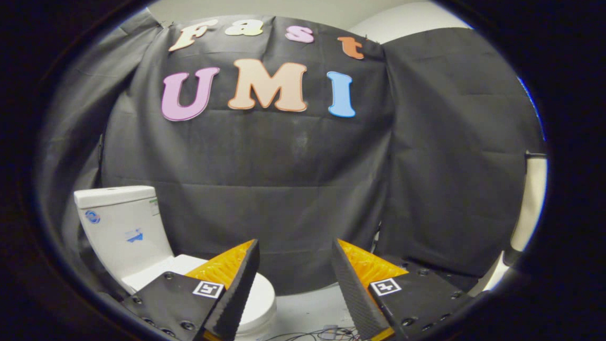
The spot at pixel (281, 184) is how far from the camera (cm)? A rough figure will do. 72 cm or so.
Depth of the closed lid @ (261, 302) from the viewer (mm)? Roughly 253 mm.
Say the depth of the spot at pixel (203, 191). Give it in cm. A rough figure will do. 64 cm from the camera.
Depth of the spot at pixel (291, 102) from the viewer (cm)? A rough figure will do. The depth is 69 cm.
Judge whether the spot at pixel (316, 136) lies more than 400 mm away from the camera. yes
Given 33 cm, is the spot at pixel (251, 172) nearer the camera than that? no
